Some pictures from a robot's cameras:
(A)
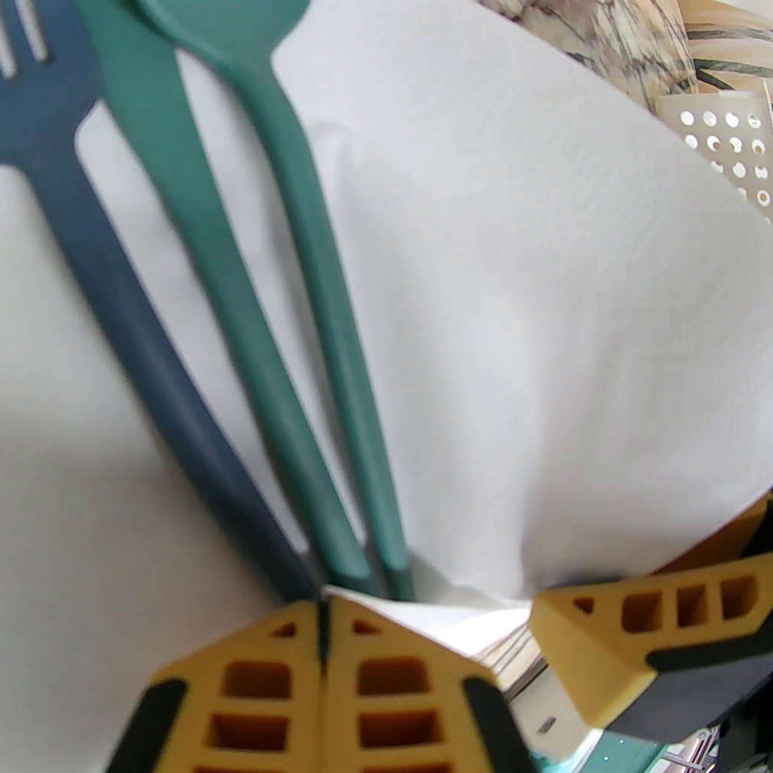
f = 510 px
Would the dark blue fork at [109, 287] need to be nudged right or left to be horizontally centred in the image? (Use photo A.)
right

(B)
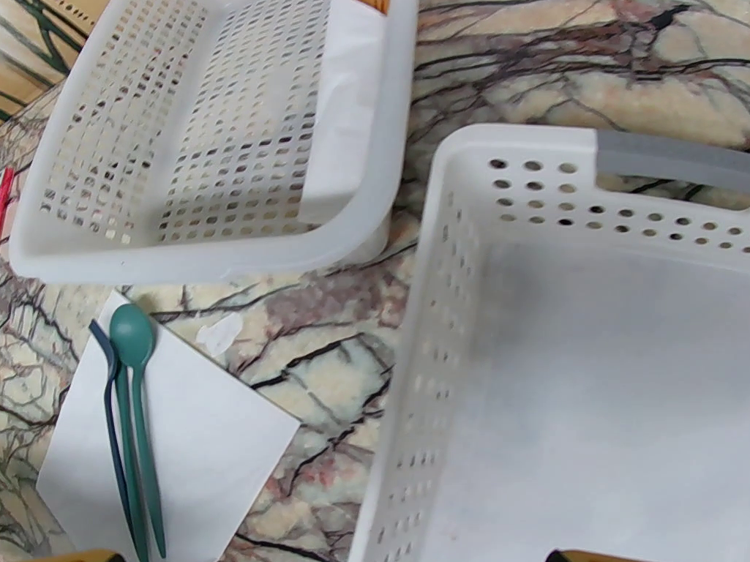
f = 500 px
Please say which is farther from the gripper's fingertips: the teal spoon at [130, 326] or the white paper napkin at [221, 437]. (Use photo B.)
teal spoon

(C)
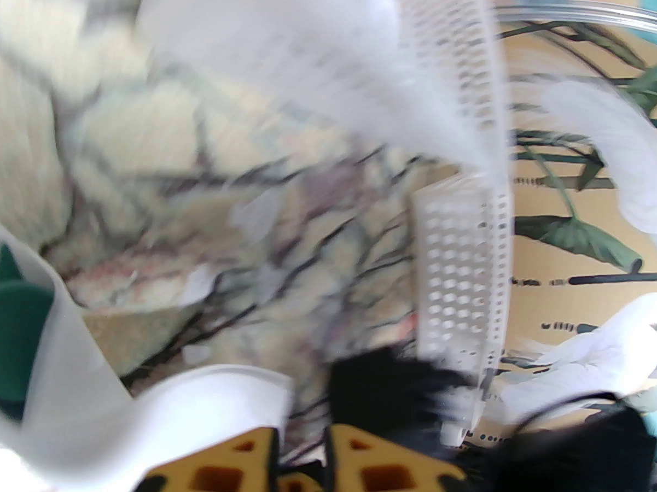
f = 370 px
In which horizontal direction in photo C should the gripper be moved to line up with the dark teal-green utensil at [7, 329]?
left

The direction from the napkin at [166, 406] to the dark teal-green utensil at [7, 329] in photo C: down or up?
up

